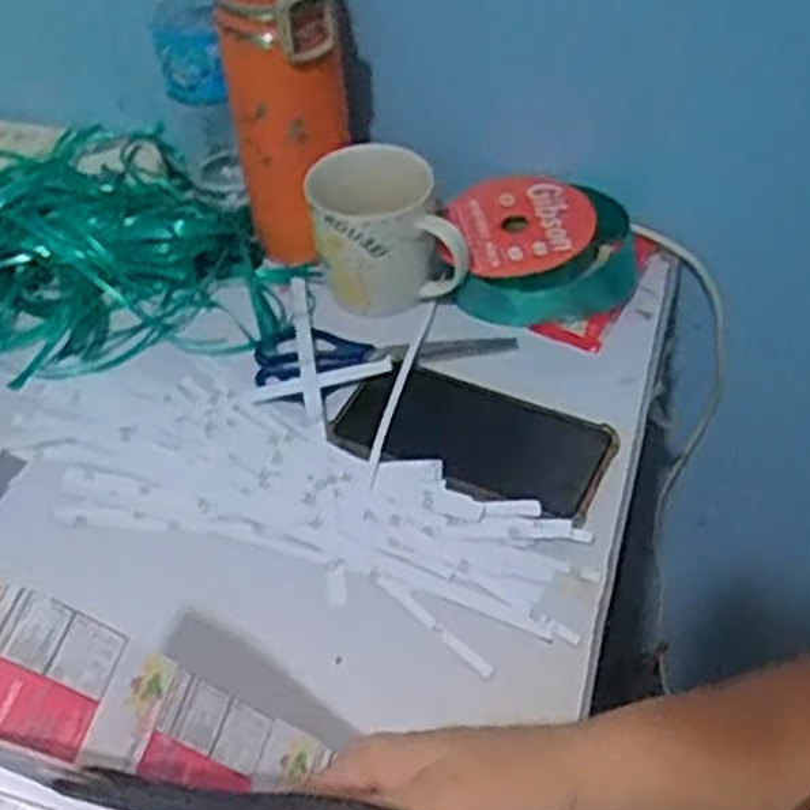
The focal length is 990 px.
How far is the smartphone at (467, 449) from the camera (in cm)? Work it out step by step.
Opposite edges: (347, 399), (600, 480)
Actual span parallel to the image plane ≈ 16.3 cm
Span in pixels = √((600 - 347)² + (480 - 399)²) = 266 px
Distance from the camera = focal length × actual span / span in pixels = 990 × 16.3 / 266 = 60.7 cm
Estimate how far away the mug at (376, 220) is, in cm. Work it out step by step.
Opposite edges: (349, 146), (411, 308)
Actual span parallel to the image plane ≈ 11.7 cm
Span in pixels = √((411 - 349)² + (308 - 146)²) = 173 px
Distance from the camera = focal length × actual span / span in pixels = 990 × 11.7 / 173 = 67.0 cm
